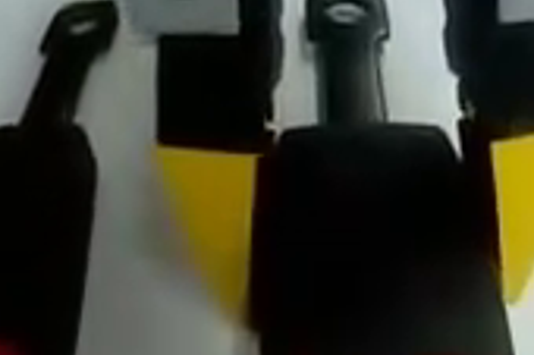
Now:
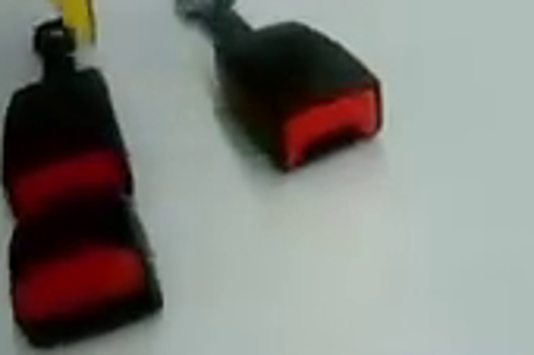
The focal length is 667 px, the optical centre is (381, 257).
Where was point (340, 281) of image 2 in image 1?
out of view
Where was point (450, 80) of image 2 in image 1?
out of view
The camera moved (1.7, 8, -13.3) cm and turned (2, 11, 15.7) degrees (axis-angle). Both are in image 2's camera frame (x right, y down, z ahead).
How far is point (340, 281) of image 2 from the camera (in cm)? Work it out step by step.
In image 1: out of view, so can't triangulate
Depth by eye ≈ 25.0 cm
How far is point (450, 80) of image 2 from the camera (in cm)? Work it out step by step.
In image 1: out of view, so can't triangulate
Depth by eye ≈ 33.6 cm
